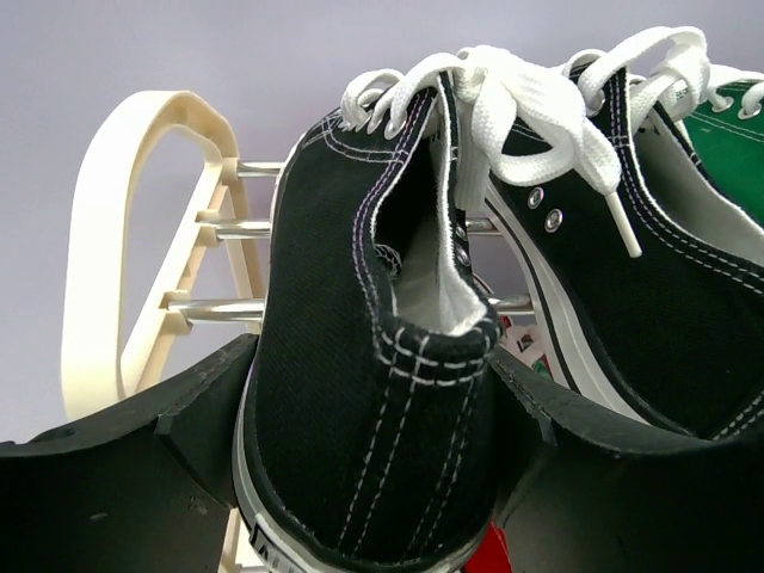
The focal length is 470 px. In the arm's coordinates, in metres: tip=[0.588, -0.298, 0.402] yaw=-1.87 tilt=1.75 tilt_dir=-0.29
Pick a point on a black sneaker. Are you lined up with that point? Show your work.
Black sneaker: pixel (369, 406)
Where the gripper would land if lowered vertically: (367, 344)
Error right in the picture ≈ 0.001 m
Error up in the picture ≈ -0.051 m
Picture right, in the arm's axes = (cos(yaw), sin(yaw)) = (cos(-1.87), sin(-1.87)) = (-0.295, -0.956)
Picture up, in the arm's axes = (-sin(yaw), cos(yaw)) = (0.956, -0.295)
Move = error right * picture right + error up * picture up = 0.001 * (-0.295, -0.956) + (-0.051) * (0.956, -0.295) = (-0.049, 0.014) m
Target = tip + move = (0.588, -0.298) + (-0.049, 0.014) = (0.539, -0.284) m
Distance to move = sqrt((-0.049)^2 + 0.014^2) = 0.051 m
Lined up (within 0.02 m)? 0.051 >= 0.02, so no
